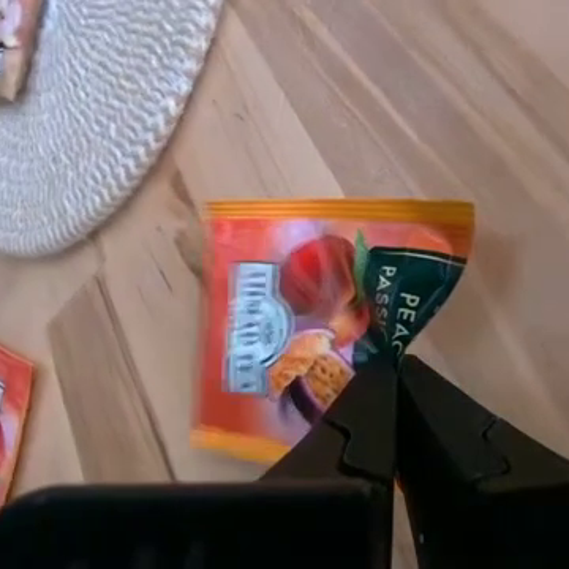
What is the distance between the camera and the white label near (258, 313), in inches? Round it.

Approx. 5 inches.

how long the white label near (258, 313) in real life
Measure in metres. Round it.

Approx. 0.03 metres.

